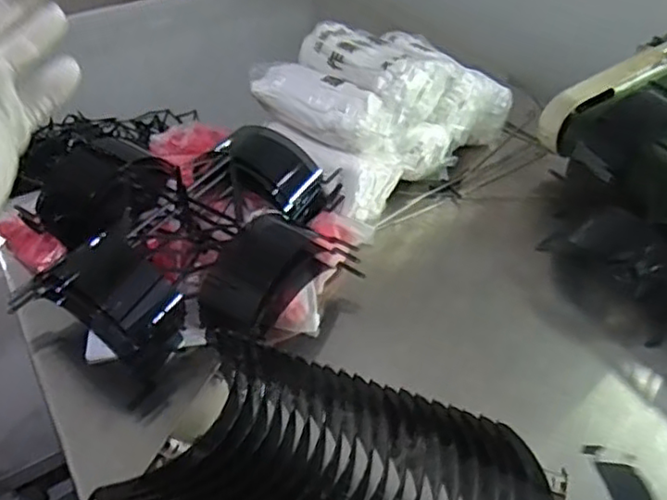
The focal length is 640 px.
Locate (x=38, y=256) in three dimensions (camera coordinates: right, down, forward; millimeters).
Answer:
(-334, 8, 730)

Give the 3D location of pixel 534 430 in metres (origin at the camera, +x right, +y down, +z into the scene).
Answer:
(0.184, 0.165, 0.589)

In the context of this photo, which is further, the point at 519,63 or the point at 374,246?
the point at 519,63

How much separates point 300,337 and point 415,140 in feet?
1.01

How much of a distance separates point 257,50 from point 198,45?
162 millimetres

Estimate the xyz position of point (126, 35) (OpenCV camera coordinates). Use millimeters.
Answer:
(-505, -523, 1572)

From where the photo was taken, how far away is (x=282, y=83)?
2.773ft

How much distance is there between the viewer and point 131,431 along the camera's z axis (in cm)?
62.5

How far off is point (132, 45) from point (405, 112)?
3.423 feet

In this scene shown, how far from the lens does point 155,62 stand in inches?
64.82

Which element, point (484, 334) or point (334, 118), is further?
point (334, 118)

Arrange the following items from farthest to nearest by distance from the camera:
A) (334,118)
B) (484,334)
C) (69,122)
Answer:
(69,122) > (334,118) > (484,334)

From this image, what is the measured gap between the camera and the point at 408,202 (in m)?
0.85

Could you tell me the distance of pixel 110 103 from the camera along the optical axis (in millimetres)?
1625

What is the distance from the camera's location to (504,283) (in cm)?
74.6

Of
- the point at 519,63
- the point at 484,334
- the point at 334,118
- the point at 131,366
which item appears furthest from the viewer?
the point at 519,63

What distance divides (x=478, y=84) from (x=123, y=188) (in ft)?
1.57

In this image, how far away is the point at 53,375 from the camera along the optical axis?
640 mm

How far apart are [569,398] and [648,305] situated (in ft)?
0.71

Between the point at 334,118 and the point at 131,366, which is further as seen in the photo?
the point at 334,118

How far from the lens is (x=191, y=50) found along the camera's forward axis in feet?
5.52

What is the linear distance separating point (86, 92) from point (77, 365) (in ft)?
3.61

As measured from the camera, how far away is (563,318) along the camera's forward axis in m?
0.71
